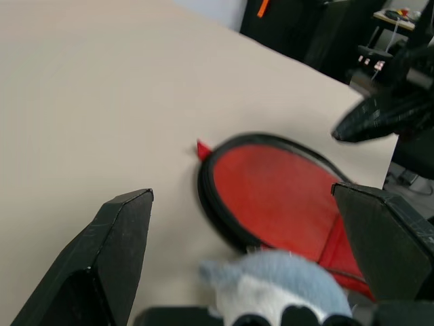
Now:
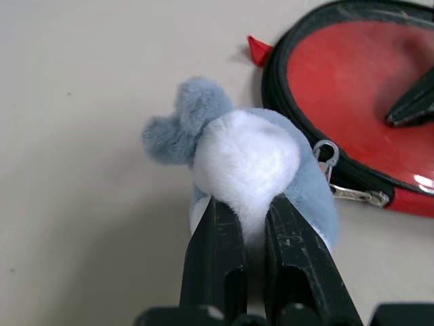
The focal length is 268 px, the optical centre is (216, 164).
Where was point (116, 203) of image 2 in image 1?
[75, 205]
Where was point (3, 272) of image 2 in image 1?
out of view
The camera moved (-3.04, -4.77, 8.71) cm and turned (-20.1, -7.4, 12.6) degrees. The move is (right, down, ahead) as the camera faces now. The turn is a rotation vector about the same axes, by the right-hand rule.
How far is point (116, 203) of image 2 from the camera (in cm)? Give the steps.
Match in image 1: (75, 205)
Lens distortion: small
With the camera's turn undone = (75, 205) rotated by (20.1, 7.4, -12.6) degrees = (119, 136)
Disparity in y = 136 - 203 = -67 px
Pixels from centre = 136 - 164 = -28 px
Depth = (focal length * move down - pixels from centre * move ahead) / disparity = (268 * (-4.77) - (-28) * 8.71) / (-67) = (-1278.36 - (-243.88)) / (-67) = -1034.48 / (-67) = 15.4 cm
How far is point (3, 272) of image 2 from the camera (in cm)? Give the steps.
Match in image 1: out of view, so can't triangulate
Depth ≈ 14.2 cm
